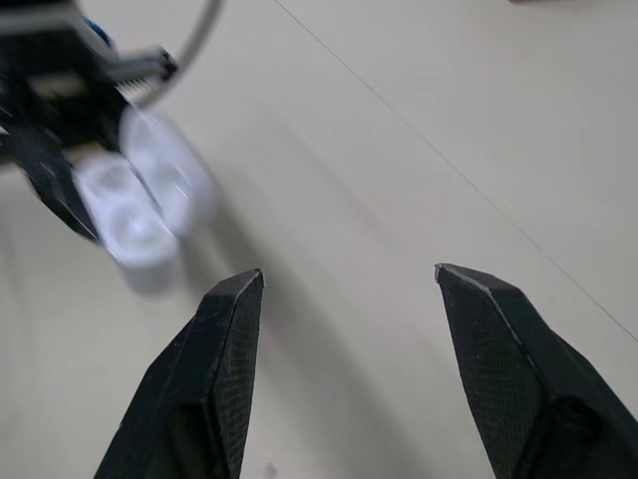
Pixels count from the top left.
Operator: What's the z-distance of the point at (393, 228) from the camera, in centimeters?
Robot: 29.0cm
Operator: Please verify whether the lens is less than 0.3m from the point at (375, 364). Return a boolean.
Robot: true
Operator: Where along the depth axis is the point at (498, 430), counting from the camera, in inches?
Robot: 2.8in
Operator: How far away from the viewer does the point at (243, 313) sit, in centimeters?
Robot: 8.0cm
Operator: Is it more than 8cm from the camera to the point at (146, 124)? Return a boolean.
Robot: true
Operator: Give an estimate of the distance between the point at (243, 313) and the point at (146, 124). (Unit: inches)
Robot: 3.3in
